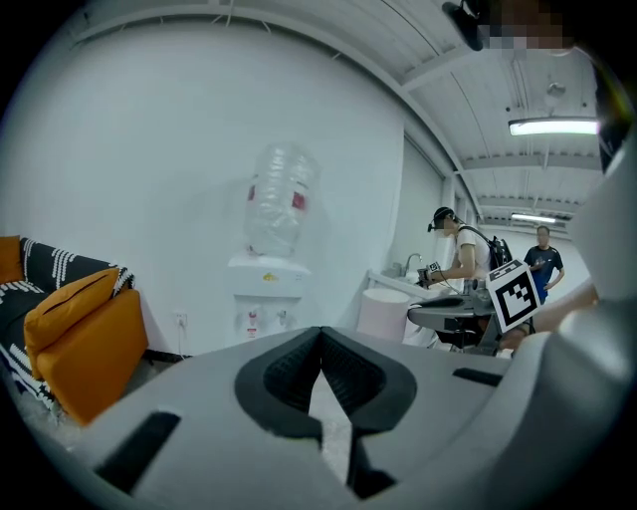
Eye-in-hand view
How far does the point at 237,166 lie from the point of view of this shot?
approx. 27.4 inches
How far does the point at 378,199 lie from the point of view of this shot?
approx. 46.7 inches
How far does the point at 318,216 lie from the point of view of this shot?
approx. 37.7 inches
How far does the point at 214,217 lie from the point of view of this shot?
approx. 27.1 inches
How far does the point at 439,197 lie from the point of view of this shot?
approx. 85.3 inches
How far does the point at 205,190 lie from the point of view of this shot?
approx. 25.4 inches
